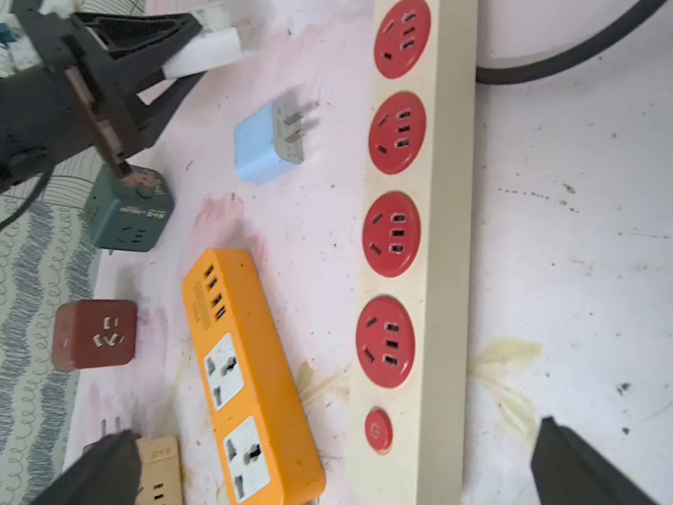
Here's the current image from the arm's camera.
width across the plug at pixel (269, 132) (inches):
2.1
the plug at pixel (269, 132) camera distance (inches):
11.5
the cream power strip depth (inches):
7.3
